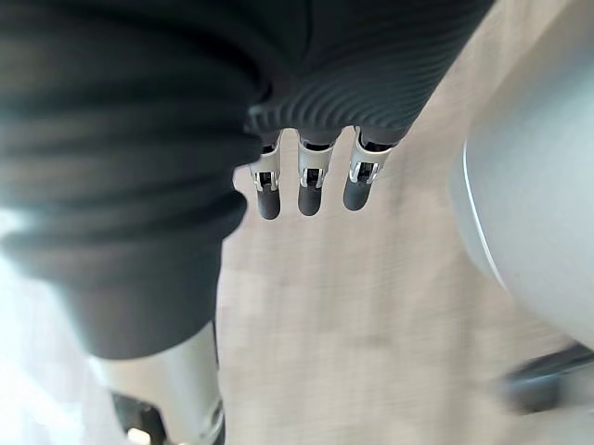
| the spot at pixel x=152, y=88 distance from lens | 4.2 cm |
| the spot at pixel x=148, y=362 vs the spot at pixel x=335, y=260 farther | the spot at pixel x=335, y=260 |
| distance from the spot at pixel x=419, y=70 to the spot at pixel x=371, y=60 | 1.6 cm |
| more distant of the spot at pixel x=419, y=70 / the spot at pixel x=291, y=259 | the spot at pixel x=291, y=259 |
| depth at the spot at pixel x=134, y=196 | 4.9 cm |
| viewer distance to the spot at pixel x=371, y=60 | 6.6 cm |
